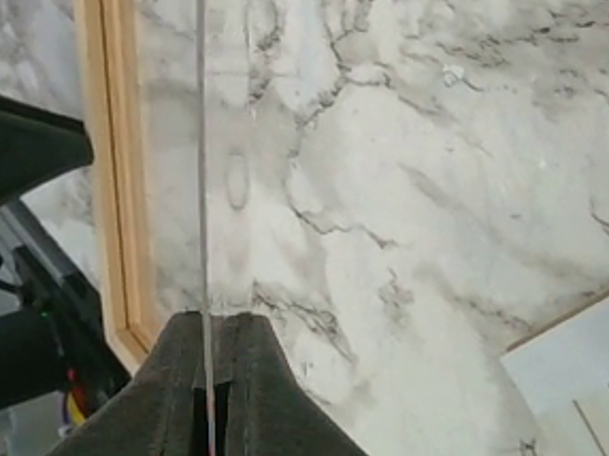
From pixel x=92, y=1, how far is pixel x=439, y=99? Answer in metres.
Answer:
They're about 0.198 metres apart.
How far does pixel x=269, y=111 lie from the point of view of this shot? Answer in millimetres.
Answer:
About 287 millimetres from the camera.
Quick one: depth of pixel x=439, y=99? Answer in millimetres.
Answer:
Depth: 216 millimetres.
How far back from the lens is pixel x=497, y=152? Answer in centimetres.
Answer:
Close to 20.5 centimetres.
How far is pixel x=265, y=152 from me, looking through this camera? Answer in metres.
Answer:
0.297 metres.
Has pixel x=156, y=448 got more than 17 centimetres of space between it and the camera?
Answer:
No.
